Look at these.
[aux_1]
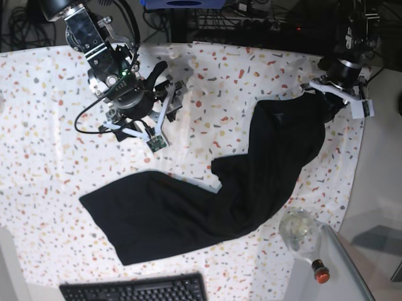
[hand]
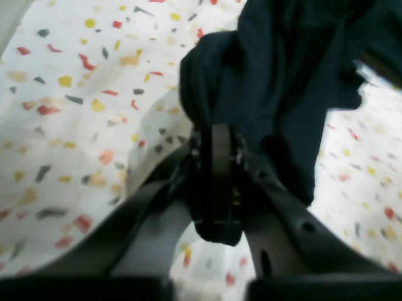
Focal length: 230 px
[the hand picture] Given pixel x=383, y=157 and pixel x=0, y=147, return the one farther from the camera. pixel x=383, y=157
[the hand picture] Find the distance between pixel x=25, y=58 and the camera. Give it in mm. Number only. 213
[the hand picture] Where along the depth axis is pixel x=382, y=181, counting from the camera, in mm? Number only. 253
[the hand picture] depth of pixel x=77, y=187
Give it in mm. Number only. 199
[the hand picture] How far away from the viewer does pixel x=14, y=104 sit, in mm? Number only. 201
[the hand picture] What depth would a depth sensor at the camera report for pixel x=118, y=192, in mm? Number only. 203
